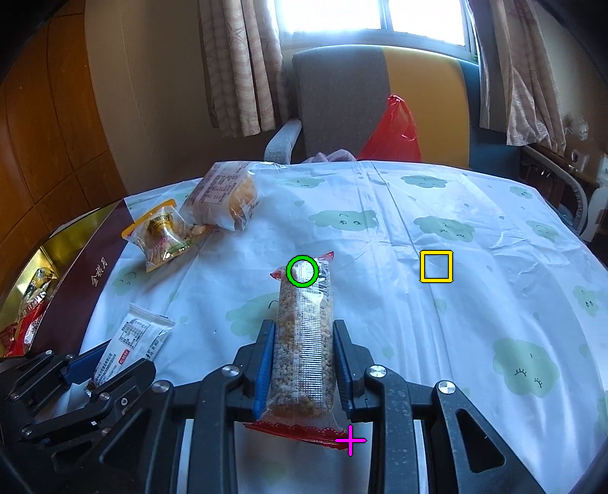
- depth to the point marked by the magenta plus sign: 89 millimeters
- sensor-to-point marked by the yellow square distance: 166 millimeters
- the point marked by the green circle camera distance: 129 millimeters
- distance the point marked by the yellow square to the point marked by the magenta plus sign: 142 millimeters
